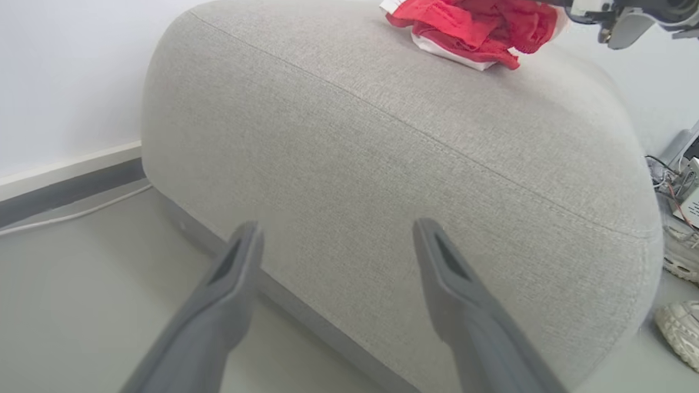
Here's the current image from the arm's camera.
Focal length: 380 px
depth reading for the garment located at (475, 18) (centimetres): 36.8
depth excess of the spot at (177, 273) over the spot at (267, 379) (centimetres): 8.2
distant one of the spot at (95, 372), the spot at (671, 181): spot at (671, 181)
viewer distance to the spot at (607, 220) (centimetres): 27.0
the spot at (671, 181) → the spot at (316, 375) length (centimetres): 127.4
real distance the spot at (177, 273) to the garment located at (475, 18) (centimetres): 49.4
the spot at (553, 279) vs the spot at (316, 375) farther: spot at (316, 375)
Distance (the spot at (553, 279), the spot at (267, 379)) (centimetres): 34.5
